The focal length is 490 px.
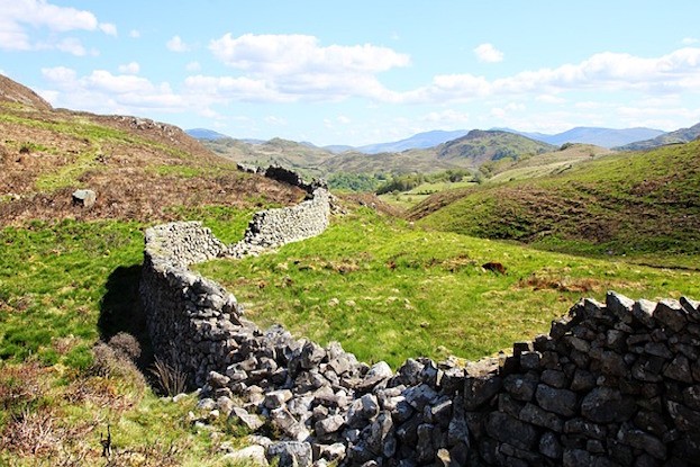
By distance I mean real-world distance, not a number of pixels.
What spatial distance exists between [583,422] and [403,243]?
1112 inches

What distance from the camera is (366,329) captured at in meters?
19.3

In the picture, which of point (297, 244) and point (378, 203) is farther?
point (378, 203)

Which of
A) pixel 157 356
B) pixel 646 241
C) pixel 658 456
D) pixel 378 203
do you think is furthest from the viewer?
pixel 378 203

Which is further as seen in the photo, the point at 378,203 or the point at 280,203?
the point at 378,203

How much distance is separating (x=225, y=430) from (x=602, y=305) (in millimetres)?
7715

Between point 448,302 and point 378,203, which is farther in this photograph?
point 378,203

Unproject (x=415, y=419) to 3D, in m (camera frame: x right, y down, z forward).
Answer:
(1.24, 3.52, 9.35)

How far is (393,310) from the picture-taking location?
21672 millimetres

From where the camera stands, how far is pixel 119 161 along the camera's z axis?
5750 cm

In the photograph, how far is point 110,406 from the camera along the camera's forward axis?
1045 centimetres

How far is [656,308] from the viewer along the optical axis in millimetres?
7211

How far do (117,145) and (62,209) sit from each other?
31226mm

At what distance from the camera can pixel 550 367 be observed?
8.33 m

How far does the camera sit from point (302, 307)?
852 inches

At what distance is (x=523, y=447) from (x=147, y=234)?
24512 millimetres

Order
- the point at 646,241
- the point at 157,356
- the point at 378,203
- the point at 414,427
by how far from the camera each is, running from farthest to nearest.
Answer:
the point at 378,203, the point at 646,241, the point at 157,356, the point at 414,427

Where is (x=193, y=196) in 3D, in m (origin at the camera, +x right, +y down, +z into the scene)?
(-14.43, -3.42, 45.53)

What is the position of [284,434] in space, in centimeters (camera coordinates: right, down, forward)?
(-136, 418, 1025)

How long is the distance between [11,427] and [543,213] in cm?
7795

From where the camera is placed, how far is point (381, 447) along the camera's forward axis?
30.3 ft

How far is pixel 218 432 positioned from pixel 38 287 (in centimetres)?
1705

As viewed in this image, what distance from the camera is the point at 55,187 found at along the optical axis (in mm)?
43469
